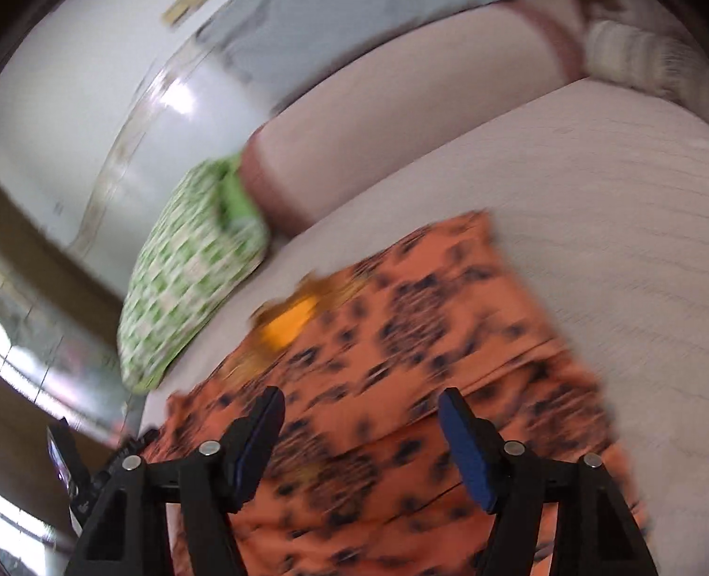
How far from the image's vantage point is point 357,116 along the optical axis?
1.467 ft

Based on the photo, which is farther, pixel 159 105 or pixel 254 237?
pixel 159 105

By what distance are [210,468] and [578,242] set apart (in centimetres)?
24.9

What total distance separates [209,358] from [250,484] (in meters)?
0.387

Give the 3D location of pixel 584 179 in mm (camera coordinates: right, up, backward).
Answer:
(213, 108, -192)

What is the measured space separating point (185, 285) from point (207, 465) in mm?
496

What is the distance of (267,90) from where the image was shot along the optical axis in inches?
20.35

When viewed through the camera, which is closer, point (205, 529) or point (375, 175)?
point (205, 529)

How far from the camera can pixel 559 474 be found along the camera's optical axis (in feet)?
0.171

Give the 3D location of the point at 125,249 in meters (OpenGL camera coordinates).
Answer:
(-0.938, 0.182, -0.900)

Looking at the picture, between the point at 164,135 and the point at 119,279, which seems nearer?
the point at 164,135

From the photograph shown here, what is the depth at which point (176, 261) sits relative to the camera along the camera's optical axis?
45.5 centimetres

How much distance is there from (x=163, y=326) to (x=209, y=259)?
0.179 metres

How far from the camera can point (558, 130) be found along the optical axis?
24.7cm

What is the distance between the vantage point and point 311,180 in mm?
511

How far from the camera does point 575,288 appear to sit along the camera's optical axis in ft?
0.496

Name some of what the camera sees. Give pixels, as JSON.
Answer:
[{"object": "pale striped cushion", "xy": [650, 61]}]

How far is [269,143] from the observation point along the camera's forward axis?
0.492m
